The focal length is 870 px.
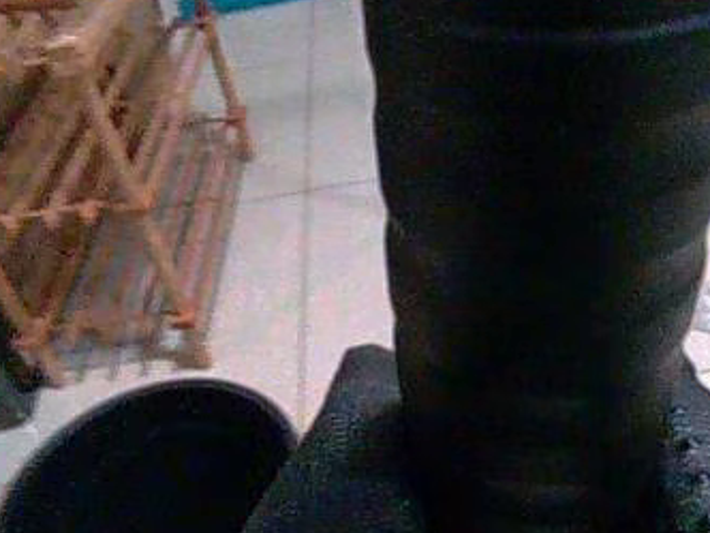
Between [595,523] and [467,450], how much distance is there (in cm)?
1.3

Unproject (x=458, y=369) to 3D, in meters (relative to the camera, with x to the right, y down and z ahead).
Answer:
(0.008, 0.008, 0.063)

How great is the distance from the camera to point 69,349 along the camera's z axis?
1288mm

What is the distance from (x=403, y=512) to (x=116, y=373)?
3.997 ft

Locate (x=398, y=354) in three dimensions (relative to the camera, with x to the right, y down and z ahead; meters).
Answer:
(0.004, 0.007, 0.071)

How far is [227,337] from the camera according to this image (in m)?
1.25

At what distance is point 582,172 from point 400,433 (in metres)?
0.03

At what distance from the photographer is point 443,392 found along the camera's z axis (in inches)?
2.59

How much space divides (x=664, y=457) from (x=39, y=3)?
3.522ft

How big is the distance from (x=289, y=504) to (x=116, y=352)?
124.7 cm

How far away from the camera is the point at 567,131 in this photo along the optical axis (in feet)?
0.17

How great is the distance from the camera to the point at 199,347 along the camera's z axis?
117.6 centimetres

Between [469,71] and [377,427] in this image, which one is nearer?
[469,71]

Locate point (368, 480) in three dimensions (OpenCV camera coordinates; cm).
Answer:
(0.1, 1.7, 6.8)

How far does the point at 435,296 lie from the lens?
6.1 cm

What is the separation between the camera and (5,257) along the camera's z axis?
1178 millimetres

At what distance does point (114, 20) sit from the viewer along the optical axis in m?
1.02

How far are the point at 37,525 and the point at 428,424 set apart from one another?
76.7 centimetres

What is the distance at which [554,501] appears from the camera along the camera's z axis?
0.221 feet

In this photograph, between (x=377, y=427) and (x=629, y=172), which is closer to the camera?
(x=629, y=172)
